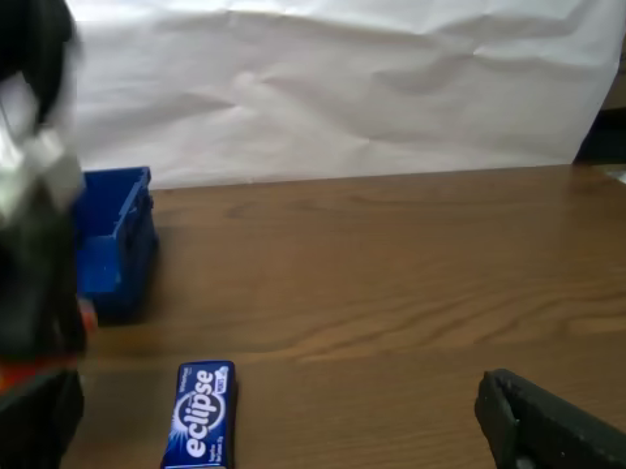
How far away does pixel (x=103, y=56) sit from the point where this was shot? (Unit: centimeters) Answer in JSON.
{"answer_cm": 48.5}
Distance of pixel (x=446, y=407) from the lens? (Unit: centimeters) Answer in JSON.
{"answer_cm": 29.3}
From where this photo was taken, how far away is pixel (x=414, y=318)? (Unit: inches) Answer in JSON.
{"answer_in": 14.6}
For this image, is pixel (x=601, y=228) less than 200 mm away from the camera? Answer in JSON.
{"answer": false}
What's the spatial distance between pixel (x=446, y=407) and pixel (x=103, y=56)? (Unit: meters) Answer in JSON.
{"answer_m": 0.505}
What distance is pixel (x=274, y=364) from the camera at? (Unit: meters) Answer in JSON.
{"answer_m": 0.322}
